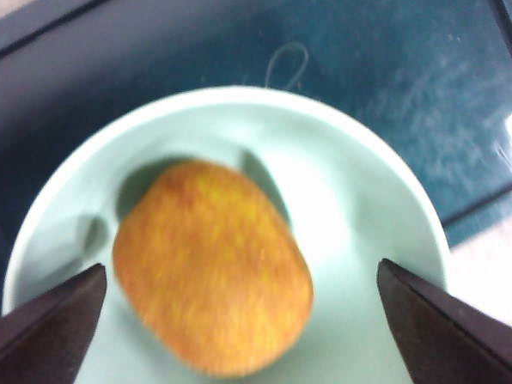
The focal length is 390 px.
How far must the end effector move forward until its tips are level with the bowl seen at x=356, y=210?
2.4 cm
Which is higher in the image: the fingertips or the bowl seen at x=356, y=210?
the bowl seen at x=356, y=210
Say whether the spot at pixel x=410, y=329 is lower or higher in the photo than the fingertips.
lower
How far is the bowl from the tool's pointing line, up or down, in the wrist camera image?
1.0 cm up
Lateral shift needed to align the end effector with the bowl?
4.0 cm to the right
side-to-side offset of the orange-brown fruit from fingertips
1.0 cm to the left
